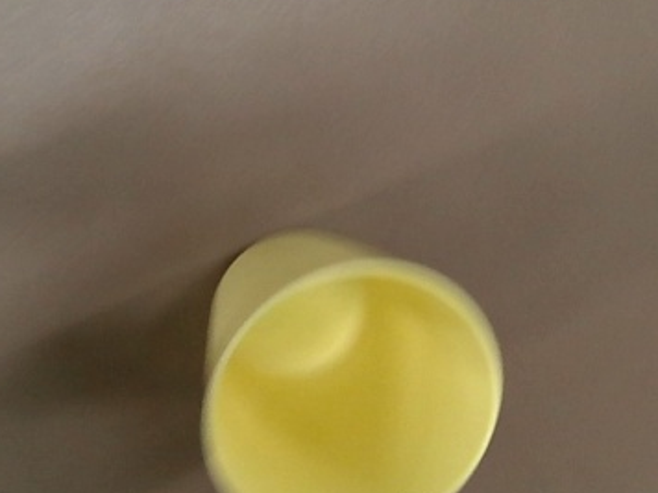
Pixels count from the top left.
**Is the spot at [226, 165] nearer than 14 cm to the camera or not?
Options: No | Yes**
No

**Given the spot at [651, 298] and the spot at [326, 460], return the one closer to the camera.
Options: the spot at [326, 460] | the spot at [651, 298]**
the spot at [326, 460]

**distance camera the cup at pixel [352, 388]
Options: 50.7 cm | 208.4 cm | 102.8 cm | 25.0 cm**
25.0 cm

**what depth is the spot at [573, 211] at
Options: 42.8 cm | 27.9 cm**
27.9 cm

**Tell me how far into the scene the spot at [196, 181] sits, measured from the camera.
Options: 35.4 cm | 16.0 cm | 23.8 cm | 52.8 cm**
23.8 cm

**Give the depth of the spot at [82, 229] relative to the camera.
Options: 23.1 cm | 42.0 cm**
23.1 cm

